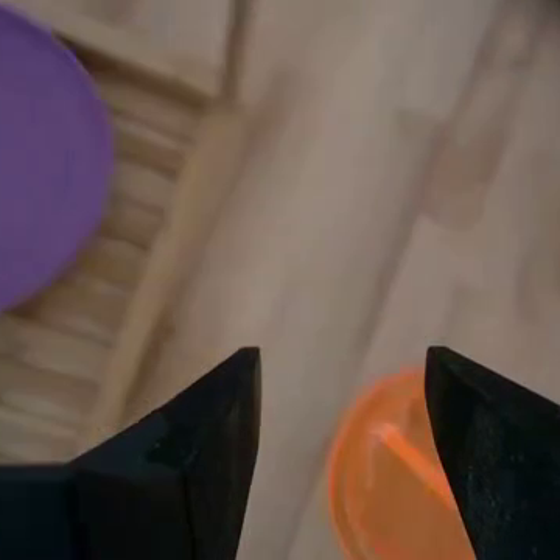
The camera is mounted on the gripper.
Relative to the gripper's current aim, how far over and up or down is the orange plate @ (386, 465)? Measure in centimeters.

Right: 4.8 cm and down: 18.7 cm

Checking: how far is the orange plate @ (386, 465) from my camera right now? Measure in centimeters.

Approximately 35.6 cm

